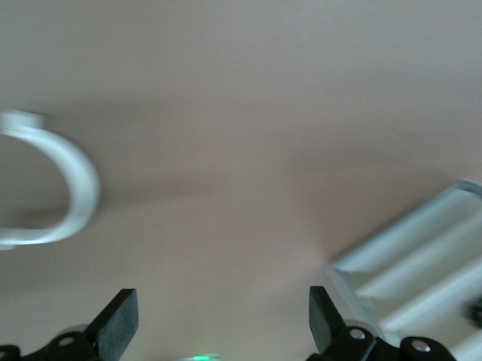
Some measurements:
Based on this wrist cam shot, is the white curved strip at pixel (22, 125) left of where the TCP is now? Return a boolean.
True
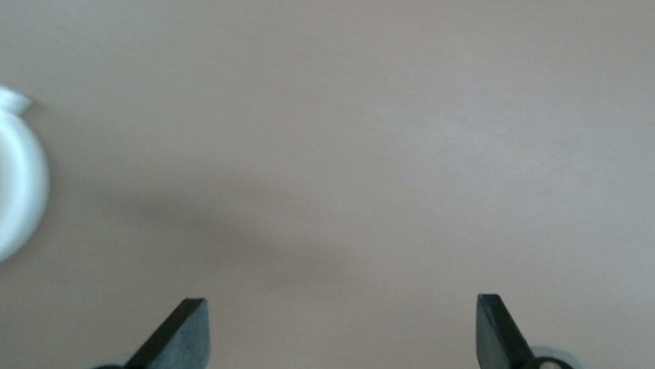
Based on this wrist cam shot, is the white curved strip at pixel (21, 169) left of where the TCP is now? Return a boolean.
True
